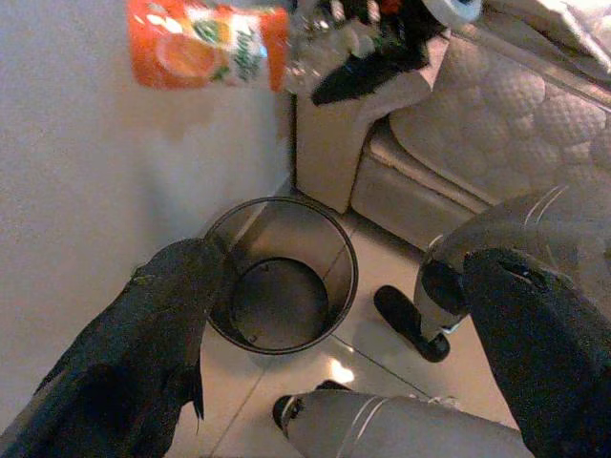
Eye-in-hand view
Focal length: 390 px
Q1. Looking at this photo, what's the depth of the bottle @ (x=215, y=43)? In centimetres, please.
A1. roughly 27.3 centimetres

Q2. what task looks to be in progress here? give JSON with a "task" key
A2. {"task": "dropping an empty drink bottle into a bin"}

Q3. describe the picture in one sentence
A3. A clear bottle with an orange label is held up near a dark round bin on a tiled floor, with someone's grey-trousered legs and quilted furniture alongside.

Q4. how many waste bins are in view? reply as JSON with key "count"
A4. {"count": 1}

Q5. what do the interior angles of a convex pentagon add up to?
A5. 540 degrees

